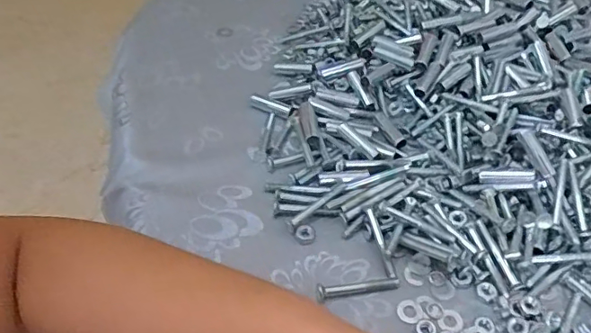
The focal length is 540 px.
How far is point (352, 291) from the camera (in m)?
0.354
